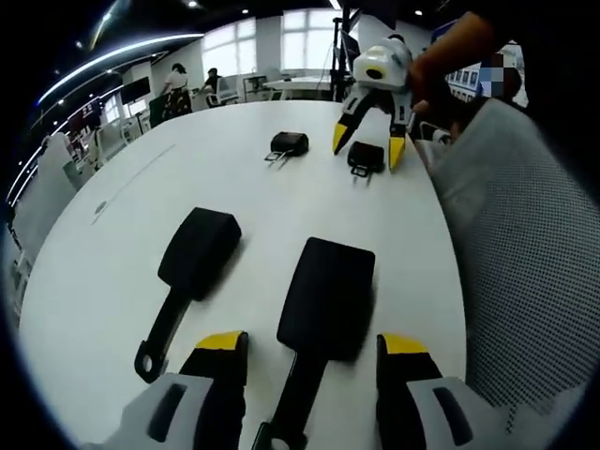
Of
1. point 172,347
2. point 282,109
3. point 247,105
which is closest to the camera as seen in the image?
point 172,347

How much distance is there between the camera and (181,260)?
12.4 centimetres

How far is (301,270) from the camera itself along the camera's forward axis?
0.120m

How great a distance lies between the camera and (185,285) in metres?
0.118

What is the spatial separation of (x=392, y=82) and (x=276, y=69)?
9.011 feet

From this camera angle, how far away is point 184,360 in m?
0.100

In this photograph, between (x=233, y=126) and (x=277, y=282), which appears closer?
(x=277, y=282)

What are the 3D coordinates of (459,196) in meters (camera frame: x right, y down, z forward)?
(0.205, -0.056, 0.207)

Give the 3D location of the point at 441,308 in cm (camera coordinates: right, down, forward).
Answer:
(10.6, 5.7, 12.5)

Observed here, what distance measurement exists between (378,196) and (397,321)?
0.455 feet

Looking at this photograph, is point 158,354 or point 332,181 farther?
point 332,181

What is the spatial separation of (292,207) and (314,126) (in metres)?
0.264

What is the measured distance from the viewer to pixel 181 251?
0.127 m

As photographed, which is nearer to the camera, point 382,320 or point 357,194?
point 382,320

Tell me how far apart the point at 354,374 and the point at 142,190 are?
36.8cm

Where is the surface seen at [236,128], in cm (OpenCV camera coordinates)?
(-15.9, -24.2, 37.3)

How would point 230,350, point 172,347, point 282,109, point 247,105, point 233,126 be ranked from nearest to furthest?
point 230,350 → point 172,347 → point 233,126 → point 282,109 → point 247,105

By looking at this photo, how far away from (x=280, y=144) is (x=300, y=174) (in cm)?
7.3

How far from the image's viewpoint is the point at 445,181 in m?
0.239

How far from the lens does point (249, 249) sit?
16.3cm

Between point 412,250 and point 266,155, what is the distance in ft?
0.768

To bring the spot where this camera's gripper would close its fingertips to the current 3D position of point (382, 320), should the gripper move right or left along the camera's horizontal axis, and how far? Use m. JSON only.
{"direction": "right", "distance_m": 0.048}

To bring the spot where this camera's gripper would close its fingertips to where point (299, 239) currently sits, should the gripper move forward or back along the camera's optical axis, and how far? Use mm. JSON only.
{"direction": "forward", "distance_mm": 55}

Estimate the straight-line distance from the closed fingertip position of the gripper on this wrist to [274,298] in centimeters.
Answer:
3.8

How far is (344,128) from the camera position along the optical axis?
0.858ft

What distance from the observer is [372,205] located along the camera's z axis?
0.200 meters

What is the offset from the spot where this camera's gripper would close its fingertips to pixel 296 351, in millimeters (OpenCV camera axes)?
(-11, 10, -9)
